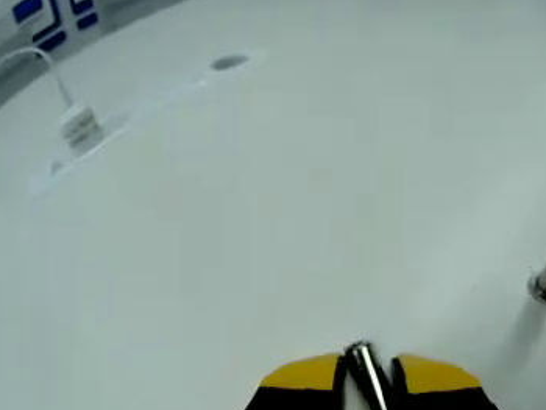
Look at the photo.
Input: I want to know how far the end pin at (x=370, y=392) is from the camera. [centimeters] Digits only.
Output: 10.3
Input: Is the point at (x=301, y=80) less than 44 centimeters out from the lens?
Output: yes
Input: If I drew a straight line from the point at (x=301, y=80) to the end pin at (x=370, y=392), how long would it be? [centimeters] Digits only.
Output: 25.3
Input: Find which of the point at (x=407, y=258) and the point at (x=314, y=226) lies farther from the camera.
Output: point at (x=314, y=226)
